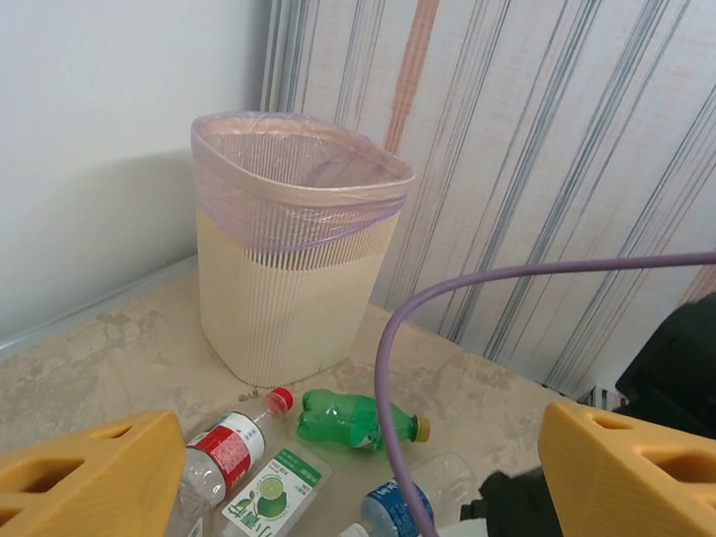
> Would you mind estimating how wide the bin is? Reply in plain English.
24.5 centimeters
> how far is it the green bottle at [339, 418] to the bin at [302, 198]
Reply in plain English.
Best guess: 26.2 centimeters.
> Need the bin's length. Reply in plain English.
I'd put the bin at 38.0 centimeters.
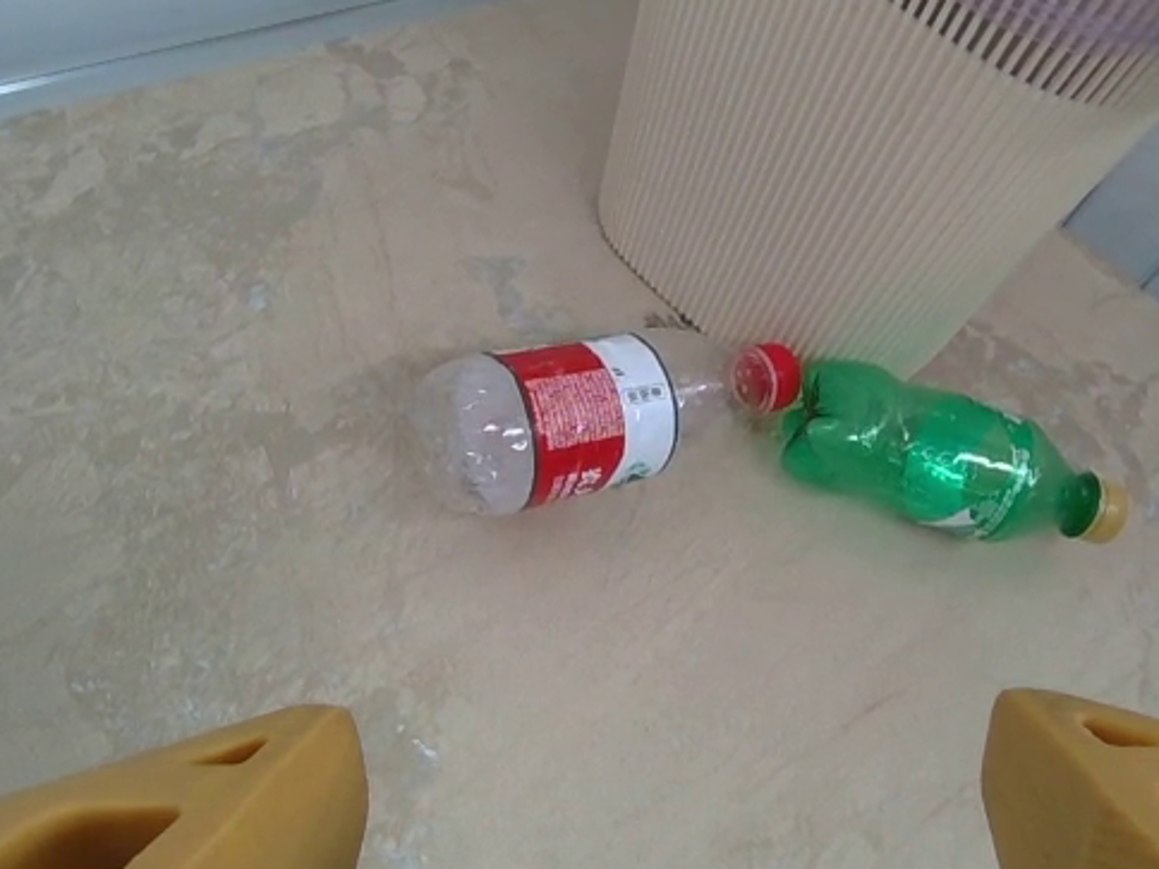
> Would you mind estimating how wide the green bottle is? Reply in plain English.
5.8 centimeters
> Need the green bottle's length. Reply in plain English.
I'd put the green bottle at 15.9 centimeters.
